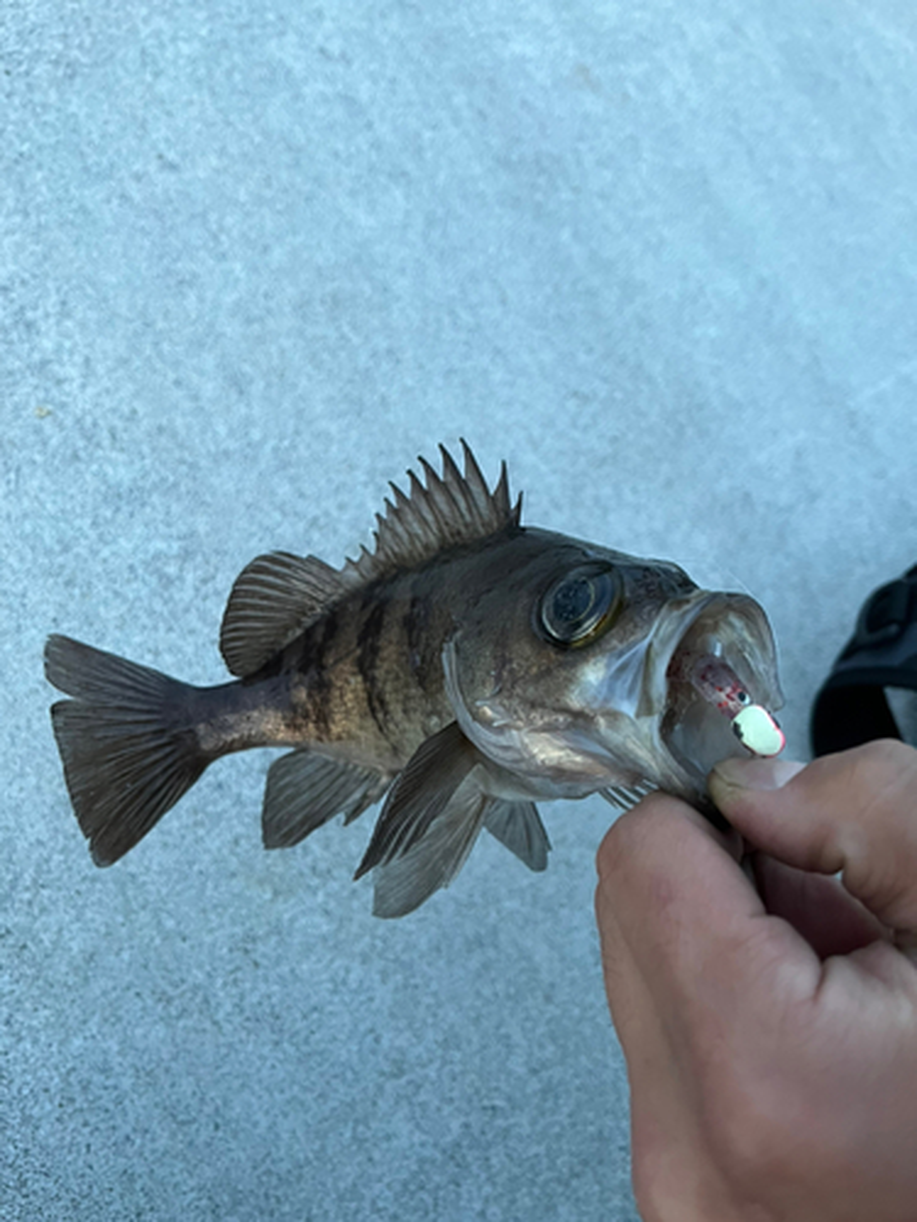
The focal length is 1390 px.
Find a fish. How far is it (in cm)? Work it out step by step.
Position in the image: (426, 690)
Edges: (59, 741), (771, 639)
Size in the image = √((771 - 59)² + (741 - 639)²) = 719 px
Real size ≈ 14.5 cm
Depth = focal length · real size / size in the image = 1390 · 14.5 / 719 = 28.0 cm
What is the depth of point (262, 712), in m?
0.30
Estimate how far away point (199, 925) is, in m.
0.40
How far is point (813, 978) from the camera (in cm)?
19.7
